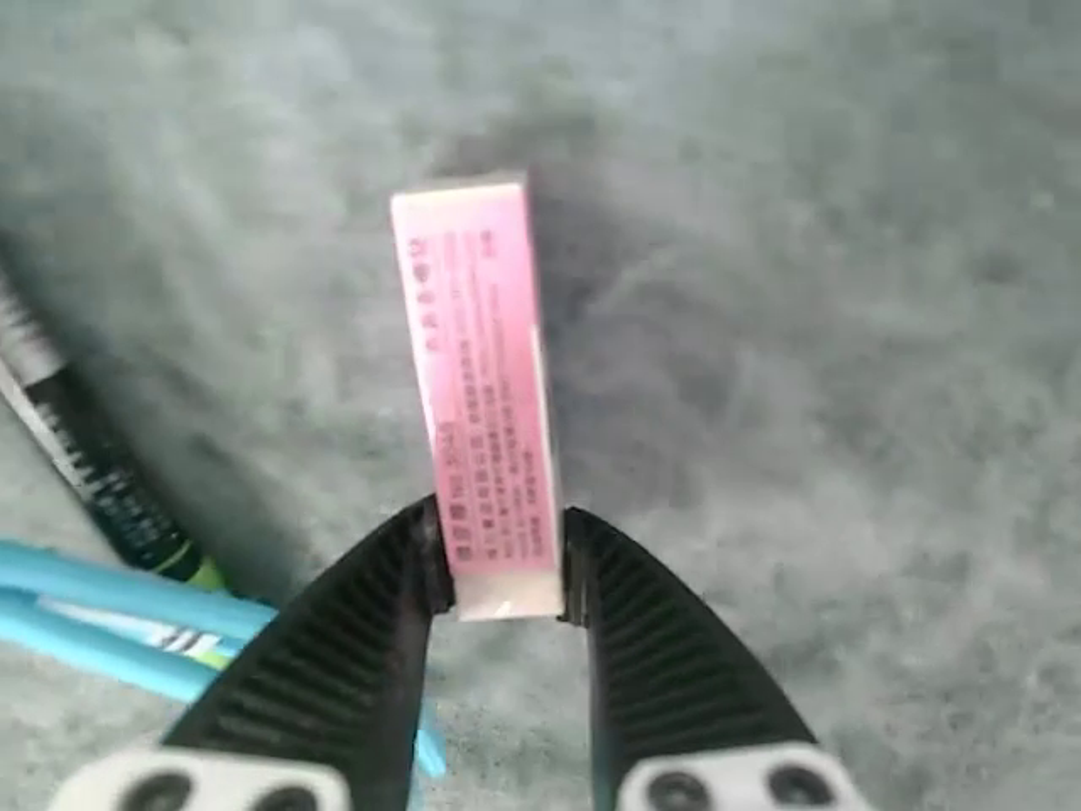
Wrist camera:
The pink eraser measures 1.8 cm across.
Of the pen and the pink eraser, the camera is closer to the pink eraser.
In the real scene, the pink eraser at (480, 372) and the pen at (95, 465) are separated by 7.9 cm, point to point.
